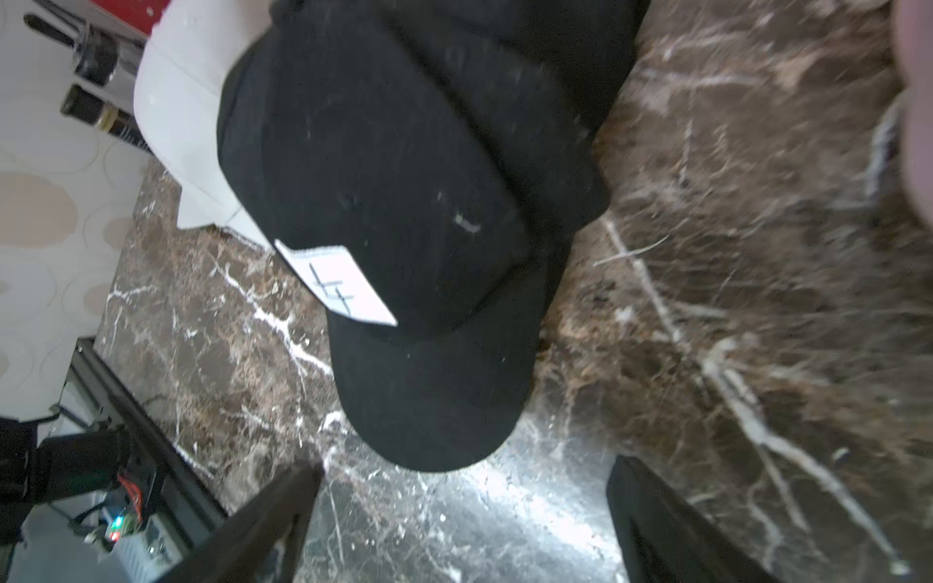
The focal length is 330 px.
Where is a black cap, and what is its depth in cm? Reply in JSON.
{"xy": [403, 142], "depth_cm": 11.0}
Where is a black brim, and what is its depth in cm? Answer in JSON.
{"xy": [432, 397], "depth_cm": 19.1}
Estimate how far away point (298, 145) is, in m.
0.116
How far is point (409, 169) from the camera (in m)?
0.114
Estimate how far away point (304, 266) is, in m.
0.149
